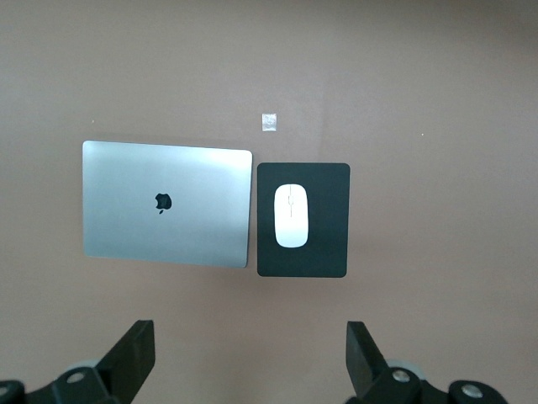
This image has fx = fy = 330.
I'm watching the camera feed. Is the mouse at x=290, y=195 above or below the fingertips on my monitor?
Above

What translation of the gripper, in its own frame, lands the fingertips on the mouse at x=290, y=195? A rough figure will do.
4 centimetres to the right, 4 centimetres up and 42 centimetres forward

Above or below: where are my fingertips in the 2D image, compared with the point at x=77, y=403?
Above

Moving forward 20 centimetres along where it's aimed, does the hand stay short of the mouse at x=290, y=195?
Yes

